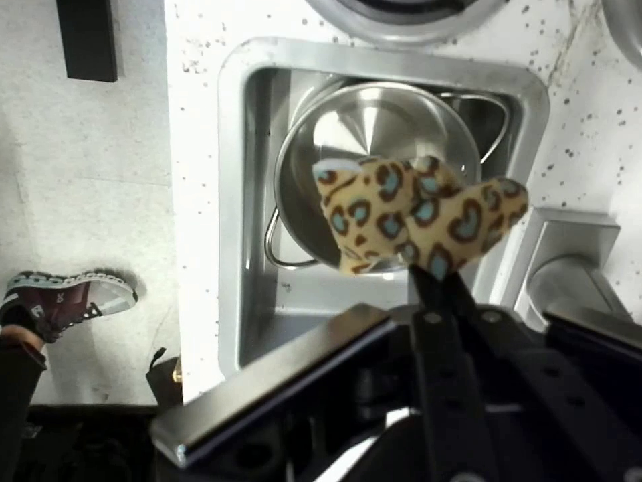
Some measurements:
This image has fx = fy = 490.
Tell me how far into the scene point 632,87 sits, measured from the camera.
262mm.

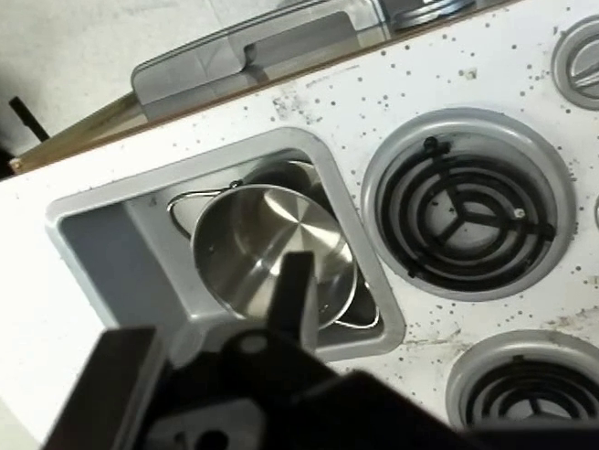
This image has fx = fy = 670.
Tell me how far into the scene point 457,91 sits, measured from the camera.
381mm.

